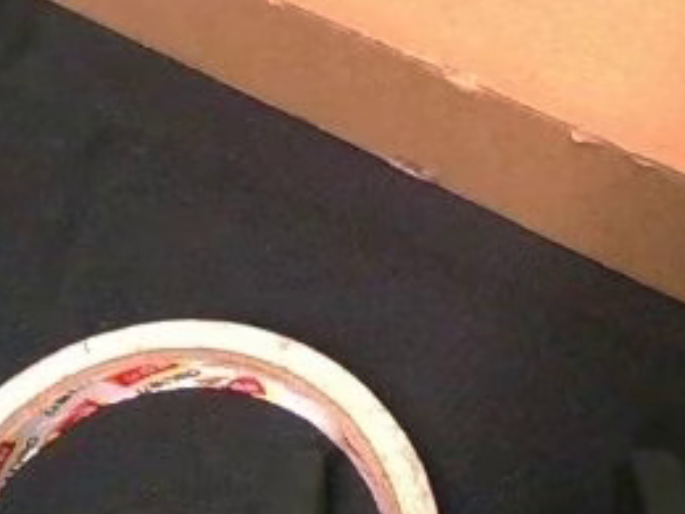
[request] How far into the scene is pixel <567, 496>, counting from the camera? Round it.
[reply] 19 centimeters
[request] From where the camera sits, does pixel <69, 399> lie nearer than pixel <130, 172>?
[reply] yep
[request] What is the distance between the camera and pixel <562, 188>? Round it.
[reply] 20 centimeters
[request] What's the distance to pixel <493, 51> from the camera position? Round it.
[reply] 24 centimeters
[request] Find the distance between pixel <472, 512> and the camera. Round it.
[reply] 19 centimeters
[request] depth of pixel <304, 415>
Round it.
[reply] 20 centimeters
